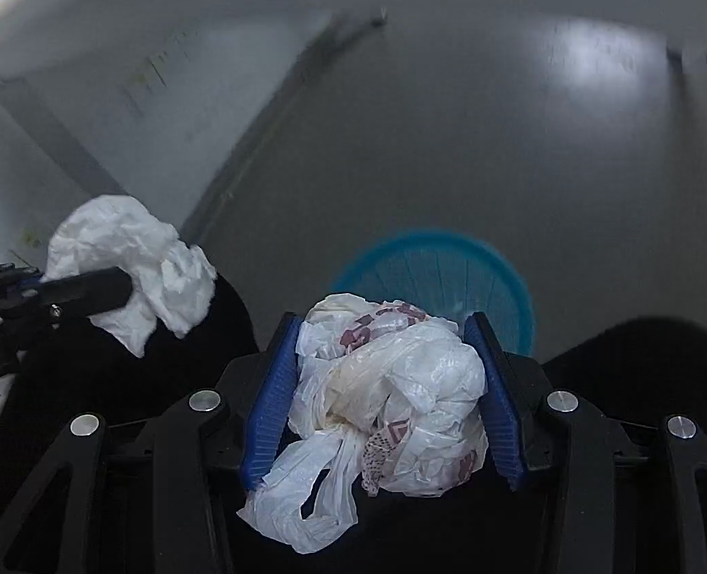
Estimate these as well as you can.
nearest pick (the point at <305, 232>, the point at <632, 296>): the point at <632, 296>
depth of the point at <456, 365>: 9.2 centimeters
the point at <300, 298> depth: 83.4 centimeters
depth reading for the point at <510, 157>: 83.1 centimeters
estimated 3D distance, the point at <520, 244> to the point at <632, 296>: 24.0 centimeters
